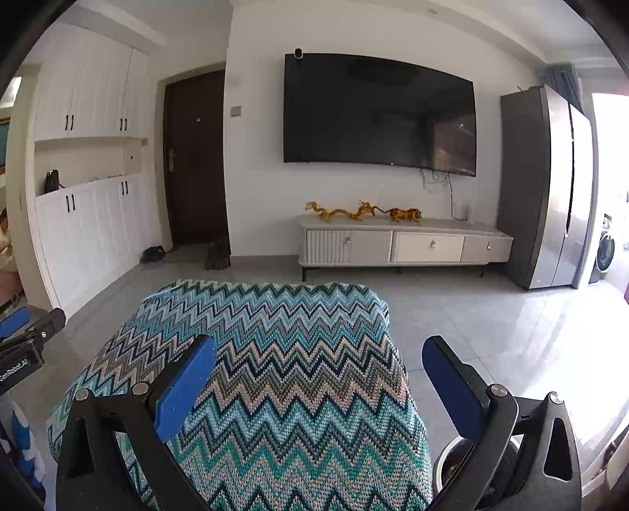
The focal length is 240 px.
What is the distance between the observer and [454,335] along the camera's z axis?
1116 millimetres

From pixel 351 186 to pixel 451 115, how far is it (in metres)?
1.07

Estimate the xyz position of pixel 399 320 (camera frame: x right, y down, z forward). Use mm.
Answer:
(441, 289, 1269)

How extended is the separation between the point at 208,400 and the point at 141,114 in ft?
9.19

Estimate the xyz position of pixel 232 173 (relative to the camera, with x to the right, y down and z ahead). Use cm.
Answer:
(-66.6, -73.0, 168.9)

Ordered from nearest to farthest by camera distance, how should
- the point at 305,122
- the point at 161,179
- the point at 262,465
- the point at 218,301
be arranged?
1. the point at 262,465
2. the point at 218,301
3. the point at 305,122
4. the point at 161,179

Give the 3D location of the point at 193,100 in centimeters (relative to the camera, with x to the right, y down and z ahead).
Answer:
(-135.6, -180.7, 189.3)

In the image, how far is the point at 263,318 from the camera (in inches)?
20.00

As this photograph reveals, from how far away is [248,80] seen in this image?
1.40m

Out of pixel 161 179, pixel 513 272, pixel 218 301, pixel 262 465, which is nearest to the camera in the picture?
pixel 262 465

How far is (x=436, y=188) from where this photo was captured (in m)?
1.75

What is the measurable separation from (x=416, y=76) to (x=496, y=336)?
1.91m

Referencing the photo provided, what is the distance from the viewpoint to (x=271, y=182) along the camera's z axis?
1.71 metres

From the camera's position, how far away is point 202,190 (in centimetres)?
229.5

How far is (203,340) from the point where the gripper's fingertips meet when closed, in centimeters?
6.2

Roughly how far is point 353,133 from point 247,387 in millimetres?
1701

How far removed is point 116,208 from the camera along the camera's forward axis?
1.62m

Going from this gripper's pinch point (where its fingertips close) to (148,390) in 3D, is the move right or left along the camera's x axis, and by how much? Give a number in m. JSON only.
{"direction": "left", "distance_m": 0.063}

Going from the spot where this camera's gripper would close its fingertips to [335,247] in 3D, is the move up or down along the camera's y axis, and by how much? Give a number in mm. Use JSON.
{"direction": "up", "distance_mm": 172}

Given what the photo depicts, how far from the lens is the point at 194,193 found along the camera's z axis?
7.567ft

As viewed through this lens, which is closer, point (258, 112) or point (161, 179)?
point (258, 112)

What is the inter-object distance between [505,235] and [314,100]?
75.31 inches

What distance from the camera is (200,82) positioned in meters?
1.80

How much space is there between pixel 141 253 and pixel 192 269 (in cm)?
80.5

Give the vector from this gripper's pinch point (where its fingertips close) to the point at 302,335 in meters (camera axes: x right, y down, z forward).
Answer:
(-0.033, 0.095, 0.328)

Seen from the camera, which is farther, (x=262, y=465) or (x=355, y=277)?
(x=355, y=277)

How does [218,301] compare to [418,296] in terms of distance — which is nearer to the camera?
[218,301]
